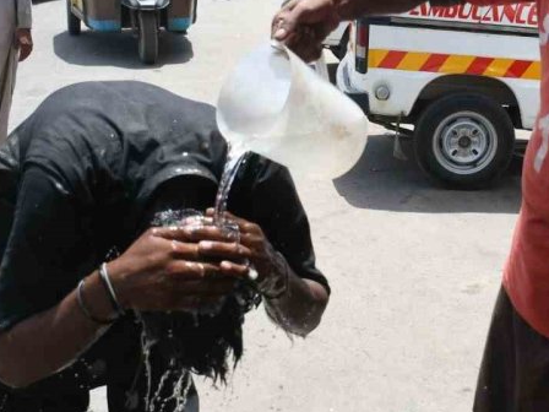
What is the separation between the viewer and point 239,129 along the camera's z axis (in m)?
1.85

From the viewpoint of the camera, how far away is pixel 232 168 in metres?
1.81

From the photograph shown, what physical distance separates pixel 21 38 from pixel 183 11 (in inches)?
247

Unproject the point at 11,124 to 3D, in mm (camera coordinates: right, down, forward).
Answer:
(-2169, -687, 8537)

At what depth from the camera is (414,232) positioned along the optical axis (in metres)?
6.15

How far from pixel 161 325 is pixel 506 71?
5259mm

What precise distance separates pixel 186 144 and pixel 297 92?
0.79 ft

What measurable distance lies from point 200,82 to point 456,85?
4258 millimetres

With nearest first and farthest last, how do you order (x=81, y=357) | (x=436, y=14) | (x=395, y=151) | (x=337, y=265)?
(x=81, y=357), (x=337, y=265), (x=436, y=14), (x=395, y=151)

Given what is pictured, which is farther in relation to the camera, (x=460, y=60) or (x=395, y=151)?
(x=395, y=151)

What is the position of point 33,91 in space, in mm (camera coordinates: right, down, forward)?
(-2369, -1145, 10126)

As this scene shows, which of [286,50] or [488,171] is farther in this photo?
[488,171]

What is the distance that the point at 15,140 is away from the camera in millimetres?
2069

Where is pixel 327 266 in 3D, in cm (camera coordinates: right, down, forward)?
(30, 34, 556)

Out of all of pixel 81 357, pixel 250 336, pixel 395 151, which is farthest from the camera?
pixel 395 151

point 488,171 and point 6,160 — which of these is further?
point 488,171

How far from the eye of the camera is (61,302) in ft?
5.96

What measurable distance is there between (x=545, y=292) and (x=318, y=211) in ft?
14.8

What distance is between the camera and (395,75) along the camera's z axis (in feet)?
22.2

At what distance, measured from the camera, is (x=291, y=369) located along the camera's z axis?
436 cm

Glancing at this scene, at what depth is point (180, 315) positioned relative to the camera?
183 cm

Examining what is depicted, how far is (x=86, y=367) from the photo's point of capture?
2217 millimetres

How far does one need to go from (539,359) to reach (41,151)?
3.61 ft
